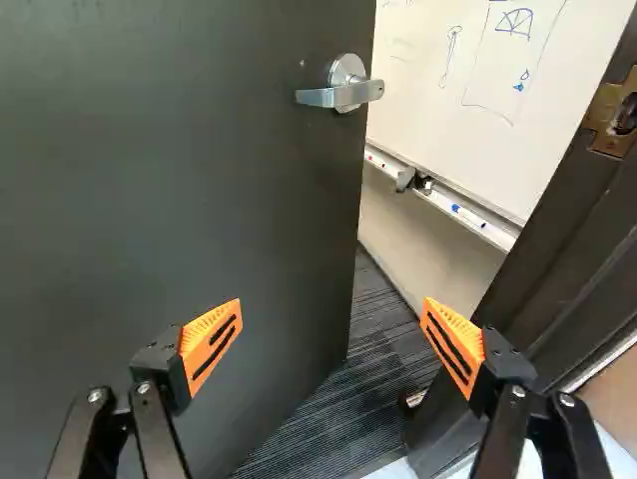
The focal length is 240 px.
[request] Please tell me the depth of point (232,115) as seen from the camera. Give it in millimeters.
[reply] 314 mm.
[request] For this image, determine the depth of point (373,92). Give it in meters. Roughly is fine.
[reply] 0.37 m.
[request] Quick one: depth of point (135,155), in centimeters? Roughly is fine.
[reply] 26 cm.
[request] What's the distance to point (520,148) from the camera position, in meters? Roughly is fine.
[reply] 0.55 m.
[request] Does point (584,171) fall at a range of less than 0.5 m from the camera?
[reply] Yes.
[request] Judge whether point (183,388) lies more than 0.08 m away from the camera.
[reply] Yes.
